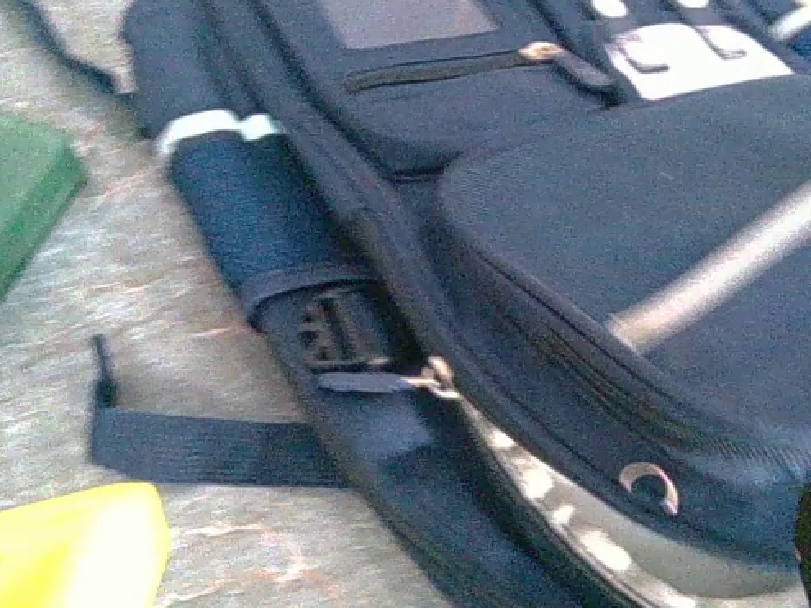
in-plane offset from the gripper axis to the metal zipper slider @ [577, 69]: Right: 0.045 m, then up: 0.030 m.
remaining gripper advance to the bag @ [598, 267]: 0.111 m.
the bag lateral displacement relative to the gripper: Right: 0.038 m.
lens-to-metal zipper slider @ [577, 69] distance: 0.287 m.
